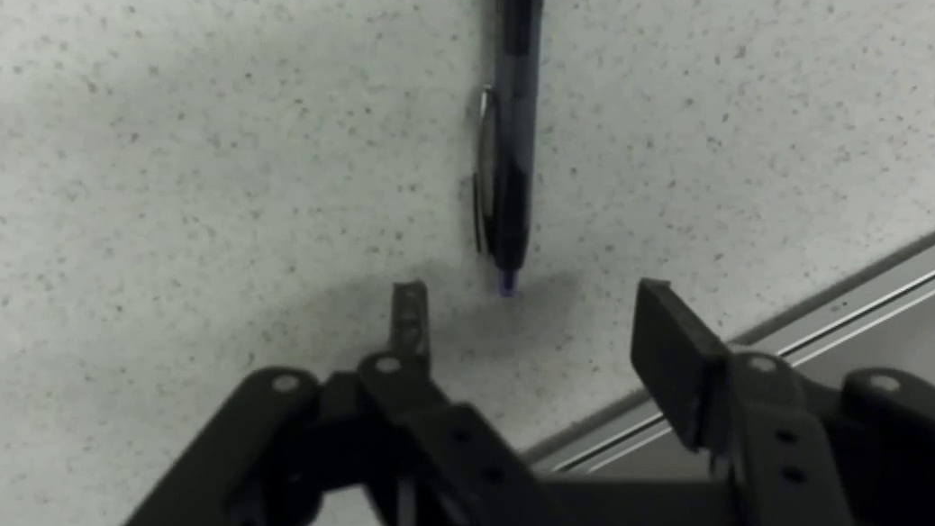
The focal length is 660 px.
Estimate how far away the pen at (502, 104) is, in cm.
15.6
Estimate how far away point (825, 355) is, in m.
0.195
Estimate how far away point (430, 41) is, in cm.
15.6
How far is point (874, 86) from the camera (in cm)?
17.4
